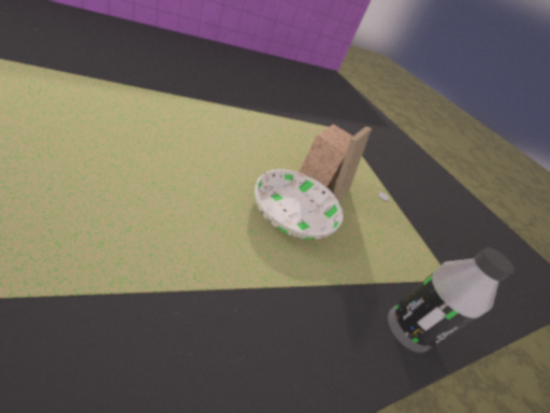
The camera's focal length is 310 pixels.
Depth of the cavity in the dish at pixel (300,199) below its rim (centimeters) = 2.2
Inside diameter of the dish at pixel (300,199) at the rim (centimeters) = 13.3
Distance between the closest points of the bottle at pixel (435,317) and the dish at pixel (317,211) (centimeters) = 12.0
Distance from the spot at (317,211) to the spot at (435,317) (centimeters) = 21.8
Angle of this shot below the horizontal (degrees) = 39
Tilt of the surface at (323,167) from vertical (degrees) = 0
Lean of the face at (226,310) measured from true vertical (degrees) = 90
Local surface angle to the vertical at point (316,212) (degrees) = 90
